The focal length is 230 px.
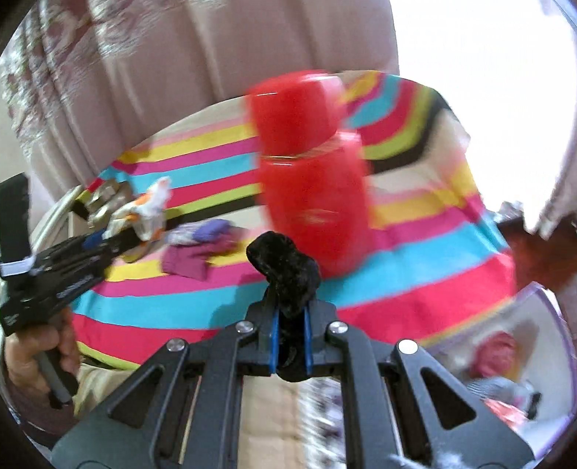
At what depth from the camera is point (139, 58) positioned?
34.6 centimetres

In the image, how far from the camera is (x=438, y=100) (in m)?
0.267

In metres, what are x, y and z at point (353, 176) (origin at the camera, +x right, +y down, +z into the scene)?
(0.061, -0.054, 0.200)

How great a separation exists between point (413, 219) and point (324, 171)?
187mm

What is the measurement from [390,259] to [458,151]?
211mm

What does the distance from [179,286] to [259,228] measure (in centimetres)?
16.4

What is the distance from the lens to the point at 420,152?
35.9 centimetres

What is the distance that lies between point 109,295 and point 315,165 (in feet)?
1.542

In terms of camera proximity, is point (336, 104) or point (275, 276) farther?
point (336, 104)

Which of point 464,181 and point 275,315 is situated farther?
point 464,181

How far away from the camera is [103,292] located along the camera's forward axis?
0.362 m

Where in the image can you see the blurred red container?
(308, 185)

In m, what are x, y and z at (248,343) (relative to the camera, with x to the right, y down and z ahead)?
(-0.015, 0.040, 0.075)

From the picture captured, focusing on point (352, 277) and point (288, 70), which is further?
point (288, 70)

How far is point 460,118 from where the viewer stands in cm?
27.6

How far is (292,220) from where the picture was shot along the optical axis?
0.707ft

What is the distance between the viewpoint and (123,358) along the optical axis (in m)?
0.255

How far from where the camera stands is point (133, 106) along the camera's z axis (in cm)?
46.2
